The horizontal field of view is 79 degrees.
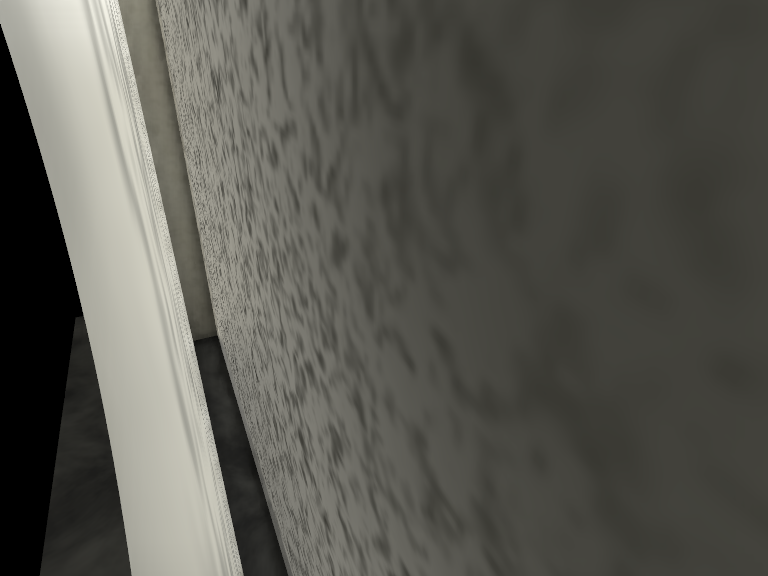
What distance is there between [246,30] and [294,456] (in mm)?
532

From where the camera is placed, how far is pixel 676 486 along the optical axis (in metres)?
0.112

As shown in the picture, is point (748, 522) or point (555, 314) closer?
point (748, 522)

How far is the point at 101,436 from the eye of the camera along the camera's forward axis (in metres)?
1.524

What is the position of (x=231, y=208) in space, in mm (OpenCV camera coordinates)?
(-245, -128, 756)

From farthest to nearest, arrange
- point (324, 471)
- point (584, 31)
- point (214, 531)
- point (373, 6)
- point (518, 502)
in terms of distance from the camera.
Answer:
point (324, 471) → point (373, 6) → point (518, 502) → point (584, 31) → point (214, 531)

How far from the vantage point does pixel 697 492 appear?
0.107 metres

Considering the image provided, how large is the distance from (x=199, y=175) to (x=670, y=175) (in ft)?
4.116

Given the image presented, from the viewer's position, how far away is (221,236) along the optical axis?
0.997m

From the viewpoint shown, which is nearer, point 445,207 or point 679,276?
point 679,276

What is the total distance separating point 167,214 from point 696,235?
1.820 m

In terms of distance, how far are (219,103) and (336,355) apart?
46.2cm

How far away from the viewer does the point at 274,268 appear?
522 millimetres

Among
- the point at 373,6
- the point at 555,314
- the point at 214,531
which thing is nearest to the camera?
the point at 214,531

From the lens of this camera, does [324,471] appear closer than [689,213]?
No

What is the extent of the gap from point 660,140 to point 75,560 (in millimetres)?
1547

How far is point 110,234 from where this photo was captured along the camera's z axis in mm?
29

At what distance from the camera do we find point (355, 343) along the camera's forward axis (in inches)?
12.31

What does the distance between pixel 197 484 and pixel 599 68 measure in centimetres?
11.6

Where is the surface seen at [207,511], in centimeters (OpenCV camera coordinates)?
(-2.8, 3.5, 7.4)

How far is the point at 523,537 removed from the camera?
0.176 meters

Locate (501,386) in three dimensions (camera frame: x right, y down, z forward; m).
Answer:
(0.042, 0.036, 0.169)

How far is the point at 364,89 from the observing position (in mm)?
223
